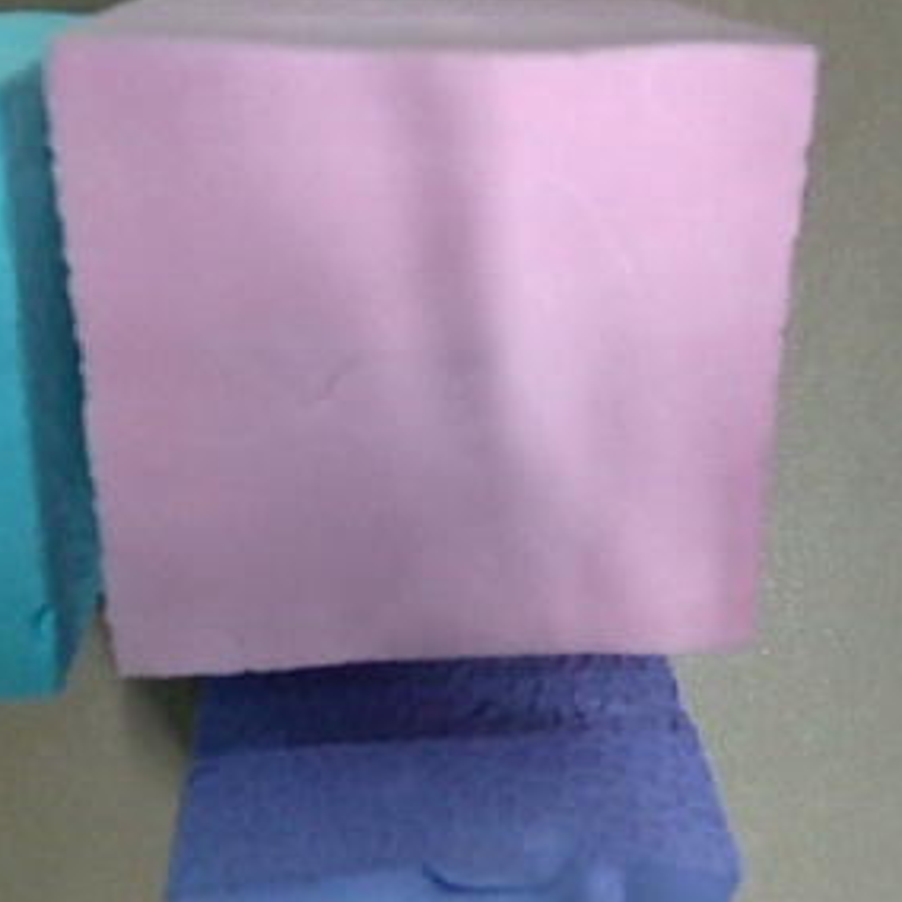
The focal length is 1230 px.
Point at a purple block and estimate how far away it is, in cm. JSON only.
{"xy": [443, 865], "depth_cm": 12.0}
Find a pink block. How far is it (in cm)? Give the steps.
Location: (430, 262)
Opposite edges: (80, 333), (779, 333)
Size in pixels = 779 - 80 = 699 px
Actual size ≈ 6.0 cm
Distance from the camera = focal length × actual size / size in pixels = 1230 × 6.0 / 699 = 10.6 cm
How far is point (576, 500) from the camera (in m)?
0.11
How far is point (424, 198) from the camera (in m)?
0.10
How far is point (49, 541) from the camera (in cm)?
11.3
